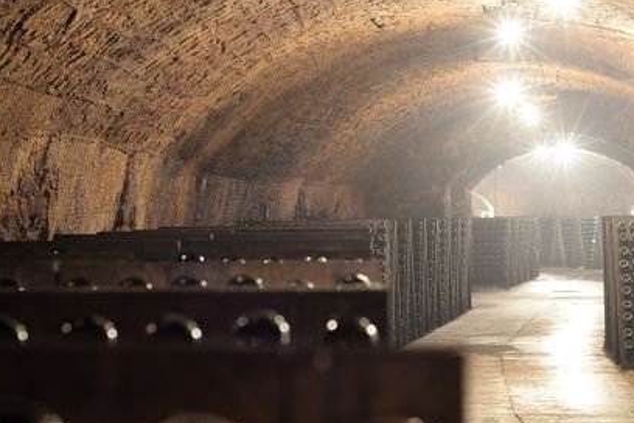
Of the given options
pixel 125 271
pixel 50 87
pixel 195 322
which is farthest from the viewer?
pixel 50 87

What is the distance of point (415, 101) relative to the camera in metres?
18.2

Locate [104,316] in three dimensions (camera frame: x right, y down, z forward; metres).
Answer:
(-0.47, 0.23, 2.99)

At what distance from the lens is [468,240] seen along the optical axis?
17980 mm

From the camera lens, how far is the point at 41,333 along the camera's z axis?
9.73 ft

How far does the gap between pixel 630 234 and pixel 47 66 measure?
16.9 feet

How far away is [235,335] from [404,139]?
17705 millimetres

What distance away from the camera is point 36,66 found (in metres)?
8.06

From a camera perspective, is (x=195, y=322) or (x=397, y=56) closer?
(x=195, y=322)

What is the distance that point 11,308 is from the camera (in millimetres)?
2916

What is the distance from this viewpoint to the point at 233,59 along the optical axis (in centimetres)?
1117

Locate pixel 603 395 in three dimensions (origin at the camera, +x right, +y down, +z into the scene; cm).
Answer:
(209, 134, 965)

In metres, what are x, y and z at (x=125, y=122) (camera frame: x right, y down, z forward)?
(-1.53, -0.71, 10.65)

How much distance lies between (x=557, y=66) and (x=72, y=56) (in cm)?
918

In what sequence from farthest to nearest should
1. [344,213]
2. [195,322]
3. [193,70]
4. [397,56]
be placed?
1. [344,213]
2. [397,56]
3. [193,70]
4. [195,322]

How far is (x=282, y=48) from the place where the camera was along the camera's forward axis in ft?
38.9

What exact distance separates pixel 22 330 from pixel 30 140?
6.21 m

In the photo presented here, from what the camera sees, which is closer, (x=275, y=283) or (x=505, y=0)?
(x=275, y=283)

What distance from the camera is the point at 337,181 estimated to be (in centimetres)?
1973

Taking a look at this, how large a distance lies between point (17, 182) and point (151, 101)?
2.00 metres

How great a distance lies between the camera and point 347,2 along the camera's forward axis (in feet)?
35.9

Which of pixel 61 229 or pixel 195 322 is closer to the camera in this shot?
pixel 195 322

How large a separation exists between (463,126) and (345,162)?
2.97 meters
